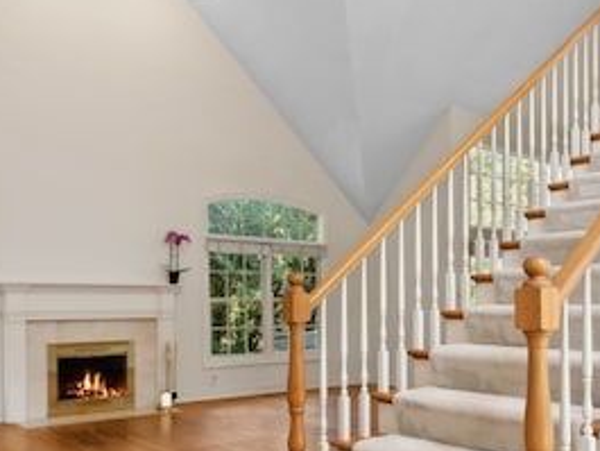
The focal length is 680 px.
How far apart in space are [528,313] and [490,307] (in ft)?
5.23

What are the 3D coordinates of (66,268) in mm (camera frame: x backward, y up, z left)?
(-7207, -472, 2376)

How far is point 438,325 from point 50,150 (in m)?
5.12

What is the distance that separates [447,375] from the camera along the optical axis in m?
3.13

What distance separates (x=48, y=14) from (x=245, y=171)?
105 inches

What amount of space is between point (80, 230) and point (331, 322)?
4000 millimetres

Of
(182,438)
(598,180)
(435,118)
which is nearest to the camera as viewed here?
(598,180)

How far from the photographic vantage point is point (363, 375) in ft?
9.87

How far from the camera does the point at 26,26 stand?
726 centimetres

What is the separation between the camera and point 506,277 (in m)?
3.68

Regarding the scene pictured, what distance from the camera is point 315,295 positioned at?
282cm

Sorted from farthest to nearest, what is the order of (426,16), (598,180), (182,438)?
1. (426,16)
2. (182,438)
3. (598,180)

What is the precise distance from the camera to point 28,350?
266 inches

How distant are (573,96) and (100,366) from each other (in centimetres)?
528

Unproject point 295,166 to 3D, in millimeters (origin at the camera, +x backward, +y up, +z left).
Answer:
(-9095, 736, 36)

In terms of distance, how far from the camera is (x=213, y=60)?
849 cm

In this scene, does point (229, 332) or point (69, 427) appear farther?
point (229, 332)

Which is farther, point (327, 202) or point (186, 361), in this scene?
point (327, 202)

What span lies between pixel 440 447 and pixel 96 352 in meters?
5.20

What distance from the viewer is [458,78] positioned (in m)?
8.06

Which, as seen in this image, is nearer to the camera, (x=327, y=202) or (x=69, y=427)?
(x=69, y=427)

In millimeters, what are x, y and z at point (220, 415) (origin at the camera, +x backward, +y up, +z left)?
(-6940, -1969, 802)

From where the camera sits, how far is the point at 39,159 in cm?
719
